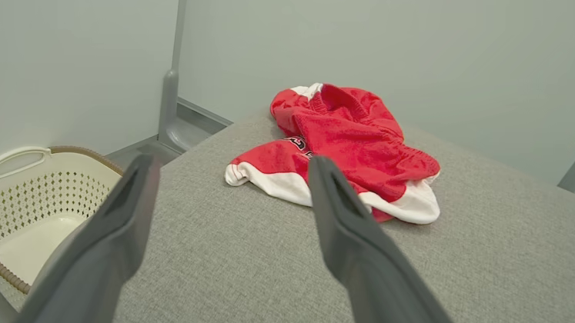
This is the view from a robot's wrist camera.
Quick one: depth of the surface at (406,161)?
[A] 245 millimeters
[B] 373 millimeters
B
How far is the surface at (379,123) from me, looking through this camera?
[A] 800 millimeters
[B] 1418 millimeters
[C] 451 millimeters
C
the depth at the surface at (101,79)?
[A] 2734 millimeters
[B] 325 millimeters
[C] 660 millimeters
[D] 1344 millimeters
C
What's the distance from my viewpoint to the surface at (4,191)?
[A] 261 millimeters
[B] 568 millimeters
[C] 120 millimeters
B
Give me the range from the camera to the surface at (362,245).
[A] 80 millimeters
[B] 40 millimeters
A
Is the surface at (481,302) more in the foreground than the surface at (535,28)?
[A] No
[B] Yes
B
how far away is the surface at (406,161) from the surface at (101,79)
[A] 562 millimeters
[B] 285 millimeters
A
